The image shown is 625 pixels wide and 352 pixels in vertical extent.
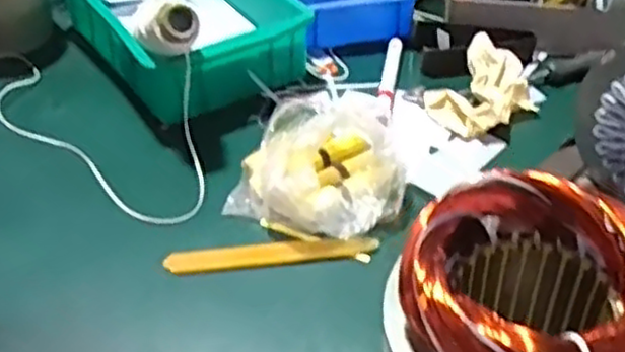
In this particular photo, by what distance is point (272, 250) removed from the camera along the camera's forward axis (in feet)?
1.95

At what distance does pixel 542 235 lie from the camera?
38.9 centimetres

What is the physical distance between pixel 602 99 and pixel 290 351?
302 millimetres

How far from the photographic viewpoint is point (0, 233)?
61.8cm

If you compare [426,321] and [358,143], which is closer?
[426,321]

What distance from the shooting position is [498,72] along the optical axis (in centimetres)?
74.6

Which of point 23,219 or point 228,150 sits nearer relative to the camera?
point 23,219

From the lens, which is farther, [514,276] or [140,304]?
[140,304]

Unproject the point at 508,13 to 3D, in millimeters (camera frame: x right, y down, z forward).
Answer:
(223, -184, 810)

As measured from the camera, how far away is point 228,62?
704 mm

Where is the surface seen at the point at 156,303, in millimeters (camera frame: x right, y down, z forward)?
(-115, 97, 556)

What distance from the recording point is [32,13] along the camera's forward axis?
0.79m

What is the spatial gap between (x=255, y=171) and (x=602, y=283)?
333 millimetres

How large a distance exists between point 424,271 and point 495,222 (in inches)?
3.15

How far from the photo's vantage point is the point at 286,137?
0.62 meters

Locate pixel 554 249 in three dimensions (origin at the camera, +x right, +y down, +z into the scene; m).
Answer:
(0.135, 0.041, 0.388)

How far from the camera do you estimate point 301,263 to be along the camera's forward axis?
582 millimetres

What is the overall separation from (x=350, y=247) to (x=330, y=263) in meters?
0.02

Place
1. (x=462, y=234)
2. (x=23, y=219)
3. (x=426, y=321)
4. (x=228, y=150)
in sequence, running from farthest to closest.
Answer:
(x=228, y=150), (x=23, y=219), (x=462, y=234), (x=426, y=321)

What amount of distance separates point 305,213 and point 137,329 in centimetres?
15.2

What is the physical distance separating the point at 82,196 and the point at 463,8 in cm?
45.1

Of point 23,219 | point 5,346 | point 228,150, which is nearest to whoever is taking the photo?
point 5,346

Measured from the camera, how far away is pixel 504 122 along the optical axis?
69.5 centimetres
